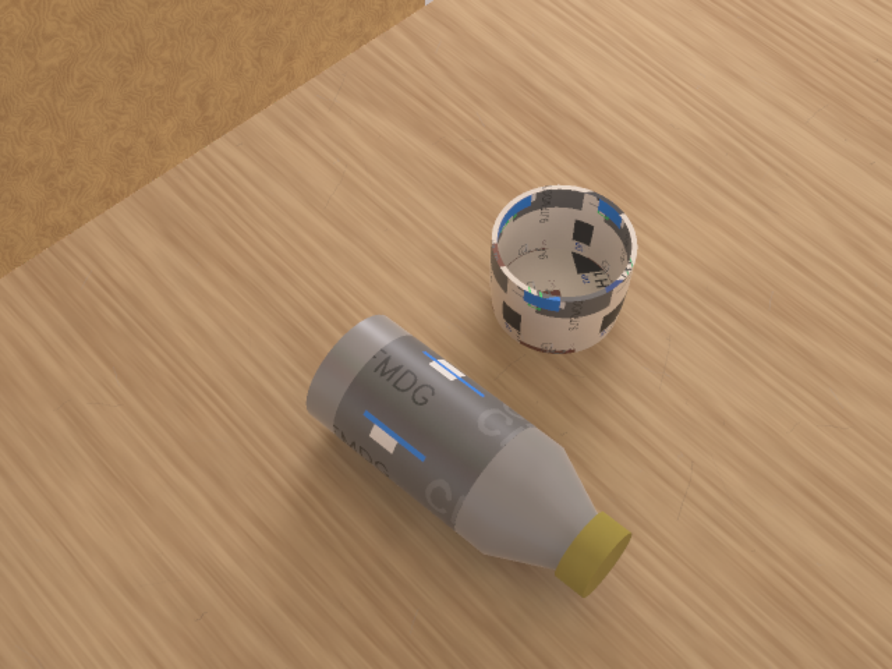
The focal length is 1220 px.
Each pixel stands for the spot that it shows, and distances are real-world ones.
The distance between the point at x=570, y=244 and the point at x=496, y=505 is 157 millimetres.
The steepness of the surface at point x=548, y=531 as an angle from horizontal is 42 deg.
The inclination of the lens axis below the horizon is 57 deg.
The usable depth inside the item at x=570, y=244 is 40 millimetres.
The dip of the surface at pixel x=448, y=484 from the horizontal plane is 52 deg.
